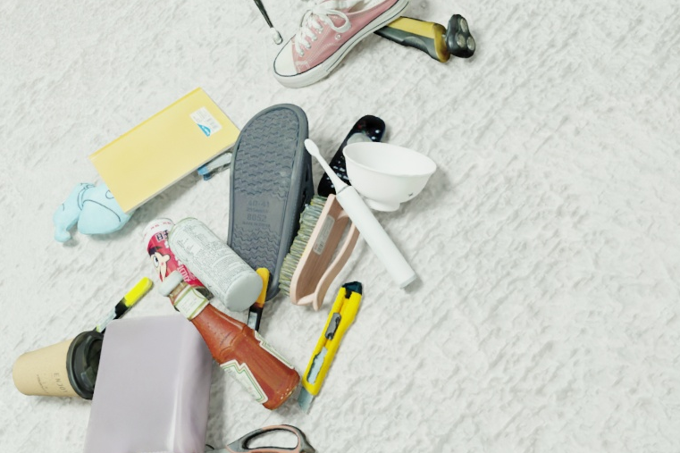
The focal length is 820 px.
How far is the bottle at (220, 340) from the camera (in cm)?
100.1
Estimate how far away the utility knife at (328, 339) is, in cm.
101.6
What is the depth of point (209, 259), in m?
1.03
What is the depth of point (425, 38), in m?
1.10
